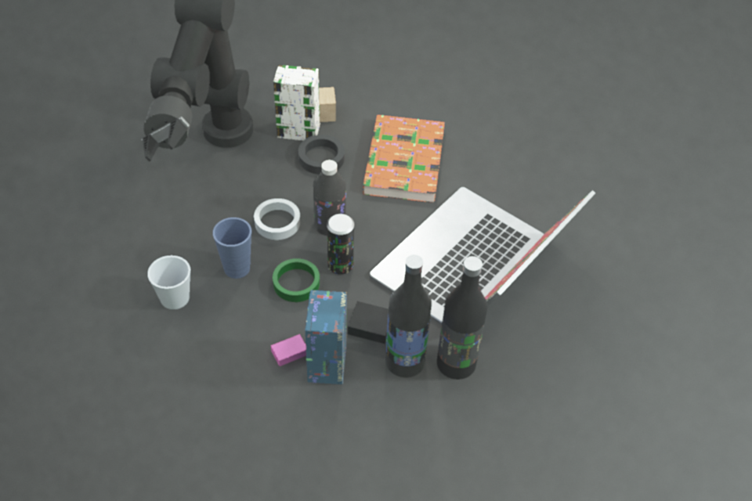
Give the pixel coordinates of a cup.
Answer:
(236,254)

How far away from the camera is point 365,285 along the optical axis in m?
1.937

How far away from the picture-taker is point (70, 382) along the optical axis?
177.2cm

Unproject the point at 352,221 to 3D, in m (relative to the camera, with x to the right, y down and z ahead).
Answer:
(-0.047, -0.058, 1.870)

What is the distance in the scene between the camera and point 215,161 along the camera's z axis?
7.060 ft

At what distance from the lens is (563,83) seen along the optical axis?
7.741 ft

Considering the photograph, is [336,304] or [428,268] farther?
[428,268]

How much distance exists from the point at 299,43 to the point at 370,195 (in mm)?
557

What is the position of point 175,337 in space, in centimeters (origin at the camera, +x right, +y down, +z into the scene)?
(-38.7, 16.7, 184.4)

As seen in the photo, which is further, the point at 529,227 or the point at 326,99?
the point at 326,99

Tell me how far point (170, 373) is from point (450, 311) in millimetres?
547

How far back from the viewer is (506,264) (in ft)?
6.454

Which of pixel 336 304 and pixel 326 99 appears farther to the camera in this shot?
pixel 326 99

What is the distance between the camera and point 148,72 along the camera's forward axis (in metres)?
2.343

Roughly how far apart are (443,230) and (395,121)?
0.333 metres

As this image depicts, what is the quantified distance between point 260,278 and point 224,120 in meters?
0.418

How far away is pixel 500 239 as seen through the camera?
2.008 metres

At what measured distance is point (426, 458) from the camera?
169.2cm
